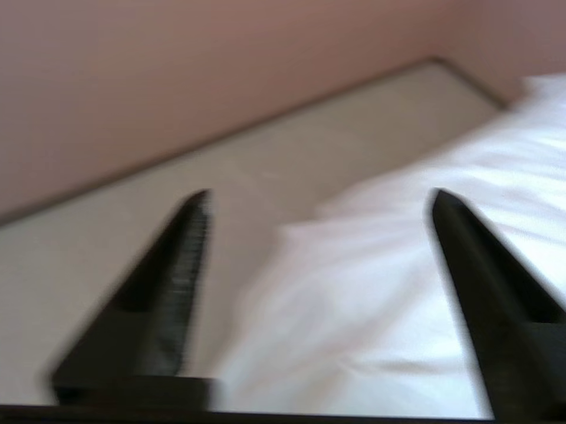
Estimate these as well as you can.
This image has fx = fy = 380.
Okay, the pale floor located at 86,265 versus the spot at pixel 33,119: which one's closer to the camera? spot at pixel 33,119
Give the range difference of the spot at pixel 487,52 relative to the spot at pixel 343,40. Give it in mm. 772
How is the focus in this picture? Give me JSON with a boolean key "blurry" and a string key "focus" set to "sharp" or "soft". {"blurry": true, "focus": "soft"}
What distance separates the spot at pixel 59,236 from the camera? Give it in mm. 983
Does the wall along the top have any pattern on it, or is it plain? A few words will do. Plain, no visible pattern
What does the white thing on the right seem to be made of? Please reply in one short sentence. It looks like a soft fabric, such as a cloth or sheet.
